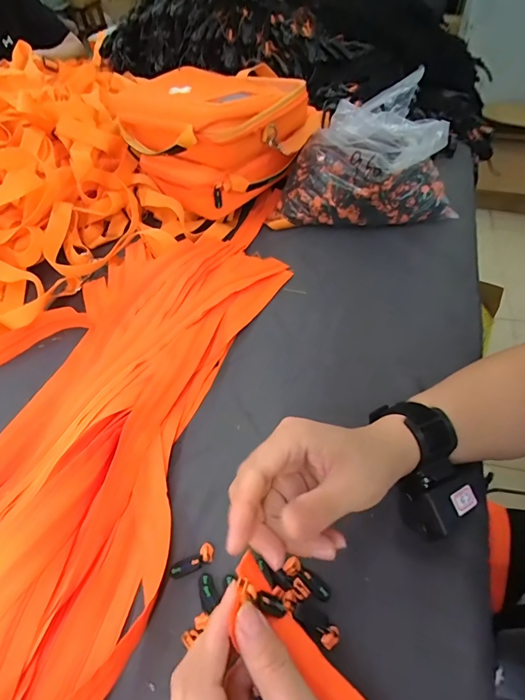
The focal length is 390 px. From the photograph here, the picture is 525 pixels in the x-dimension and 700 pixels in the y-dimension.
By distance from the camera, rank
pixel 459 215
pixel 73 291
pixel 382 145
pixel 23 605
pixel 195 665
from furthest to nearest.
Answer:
pixel 459 215 → pixel 73 291 → pixel 382 145 → pixel 23 605 → pixel 195 665

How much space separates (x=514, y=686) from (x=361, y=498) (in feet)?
0.915

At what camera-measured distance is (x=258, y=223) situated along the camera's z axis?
61.4 centimetres

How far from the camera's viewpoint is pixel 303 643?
0.750ft

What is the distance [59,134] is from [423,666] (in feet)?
2.448

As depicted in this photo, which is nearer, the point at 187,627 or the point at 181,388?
the point at 187,627

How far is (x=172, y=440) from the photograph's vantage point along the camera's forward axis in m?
0.387

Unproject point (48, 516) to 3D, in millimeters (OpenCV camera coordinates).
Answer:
(-166, 130, 306)

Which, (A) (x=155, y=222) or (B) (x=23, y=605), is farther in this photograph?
(A) (x=155, y=222)

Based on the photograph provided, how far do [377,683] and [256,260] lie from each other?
459mm

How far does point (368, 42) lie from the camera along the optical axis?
78.9cm

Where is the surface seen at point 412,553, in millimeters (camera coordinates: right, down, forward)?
(117, 159, 307)

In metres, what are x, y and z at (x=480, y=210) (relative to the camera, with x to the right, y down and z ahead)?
(1.032, -0.660, 1.858)

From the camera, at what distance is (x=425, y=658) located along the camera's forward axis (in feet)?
0.900

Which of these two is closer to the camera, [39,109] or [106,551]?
[106,551]

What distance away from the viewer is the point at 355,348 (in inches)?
17.60

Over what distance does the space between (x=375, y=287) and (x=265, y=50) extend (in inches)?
17.87

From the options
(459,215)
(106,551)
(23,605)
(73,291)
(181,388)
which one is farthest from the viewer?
(459,215)

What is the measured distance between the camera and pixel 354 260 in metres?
0.532

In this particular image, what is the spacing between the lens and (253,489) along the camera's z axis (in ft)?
0.745

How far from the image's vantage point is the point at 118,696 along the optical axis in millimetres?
269

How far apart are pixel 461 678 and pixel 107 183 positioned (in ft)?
2.307

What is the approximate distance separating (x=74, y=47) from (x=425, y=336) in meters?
1.220
